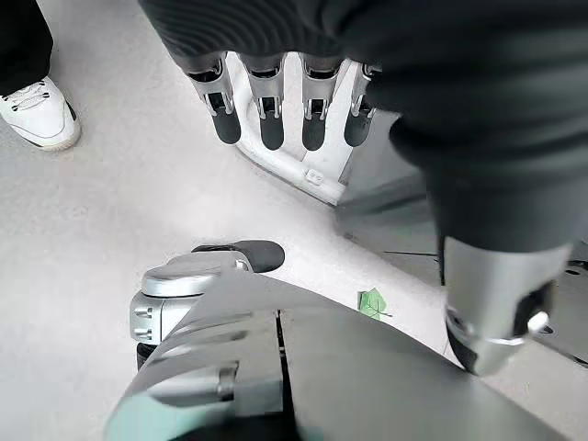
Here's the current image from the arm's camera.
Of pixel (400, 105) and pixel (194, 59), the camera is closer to pixel (400, 105).
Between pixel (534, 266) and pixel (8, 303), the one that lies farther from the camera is pixel (8, 303).
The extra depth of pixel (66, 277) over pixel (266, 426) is 17.5 inches.
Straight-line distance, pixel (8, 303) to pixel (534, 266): 28.2 inches.
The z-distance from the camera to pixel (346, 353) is 4.1 inches.
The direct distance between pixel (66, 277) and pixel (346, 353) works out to 24.0 inches.
